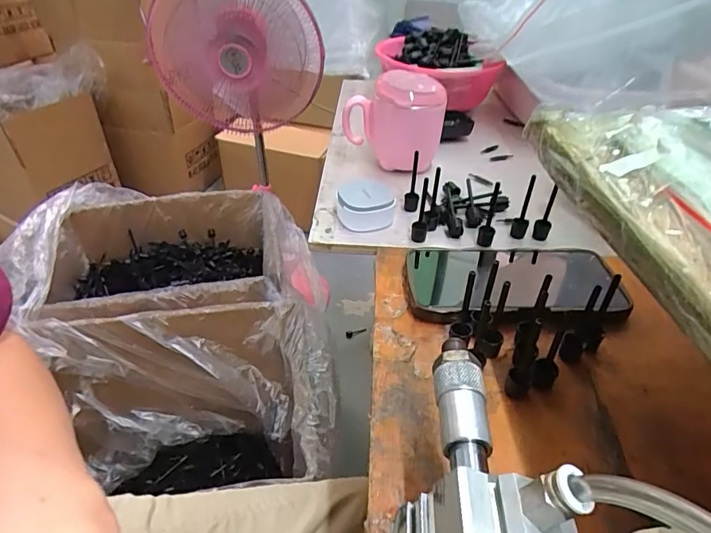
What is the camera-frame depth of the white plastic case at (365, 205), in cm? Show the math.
Edge pixels: (336, 205), (395, 205)
Real span across the line of sight ≈ 5.9 cm
Span in pixels = 395 - 336 = 59 px
Focal length ≈ 470 px
Distance from the camera = focal length · real span / span in pixels = 470 · 5.9 / 59 = 47.0 cm
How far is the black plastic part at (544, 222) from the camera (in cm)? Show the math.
Edge pixels: (557, 186), (536, 240)
Real span across the line of sight ≈ 5.4 cm
Span in pixels = √((557 - 536)² + (240 - 186)²) = 58 px
Distance from the camera = focal length · real span / span in pixels = 470 · 5.4 / 58 = 43.8 cm
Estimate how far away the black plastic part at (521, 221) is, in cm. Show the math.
Edge pixels: (536, 175), (513, 238)
Real span across the line of sight ≈ 6.2 cm
Span in pixels = √((536 - 513)² + (238 - 175)²) = 67 px
Distance from the camera = focal length · real span / span in pixels = 470 · 6.2 / 67 = 43.5 cm
